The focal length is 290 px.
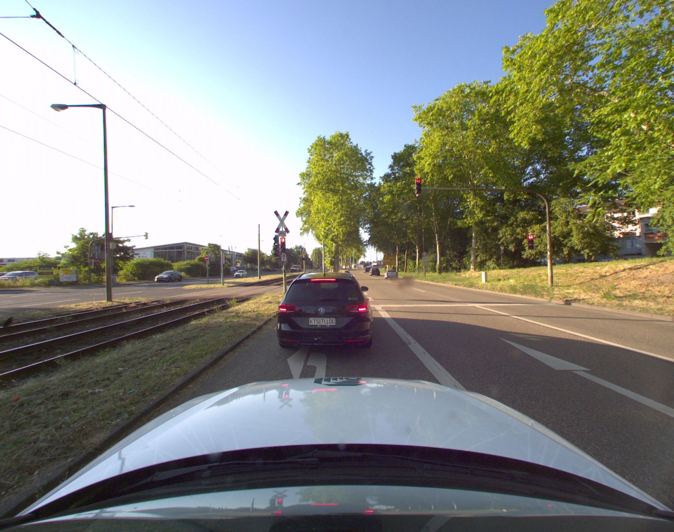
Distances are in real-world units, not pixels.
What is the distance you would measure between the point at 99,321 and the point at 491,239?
116ft

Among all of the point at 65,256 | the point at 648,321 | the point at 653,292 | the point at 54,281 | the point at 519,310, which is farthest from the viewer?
the point at 65,256

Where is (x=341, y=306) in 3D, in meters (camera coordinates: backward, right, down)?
(-4.82, 0.06, 0.66)

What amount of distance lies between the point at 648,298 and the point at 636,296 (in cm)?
34

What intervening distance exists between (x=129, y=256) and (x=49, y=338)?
39.6 m

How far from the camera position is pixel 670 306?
8793 mm

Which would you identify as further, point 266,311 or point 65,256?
point 65,256

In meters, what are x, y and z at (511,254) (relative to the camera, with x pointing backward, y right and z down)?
(-35.03, 20.77, -1.34)

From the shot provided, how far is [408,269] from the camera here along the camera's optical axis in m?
73.3

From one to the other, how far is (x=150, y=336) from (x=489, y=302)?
40.2 feet

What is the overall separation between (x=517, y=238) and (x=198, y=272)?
2338 inches

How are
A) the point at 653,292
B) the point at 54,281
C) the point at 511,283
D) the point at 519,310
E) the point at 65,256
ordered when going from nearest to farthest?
the point at 519,310, the point at 653,292, the point at 511,283, the point at 54,281, the point at 65,256

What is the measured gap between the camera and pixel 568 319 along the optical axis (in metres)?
8.30

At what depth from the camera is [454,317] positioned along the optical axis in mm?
8889

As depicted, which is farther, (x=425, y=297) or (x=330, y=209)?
(x=330, y=209)

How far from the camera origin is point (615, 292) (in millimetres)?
11875

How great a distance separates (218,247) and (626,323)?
252 ft

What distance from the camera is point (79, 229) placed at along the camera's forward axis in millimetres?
38523

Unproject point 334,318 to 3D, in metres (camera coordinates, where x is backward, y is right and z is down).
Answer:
(-4.83, -0.04, 0.86)

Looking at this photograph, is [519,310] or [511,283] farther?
[511,283]

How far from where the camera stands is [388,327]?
7.43 metres

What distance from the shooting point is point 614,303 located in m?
10.2

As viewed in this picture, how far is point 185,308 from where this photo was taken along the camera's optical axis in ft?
39.3
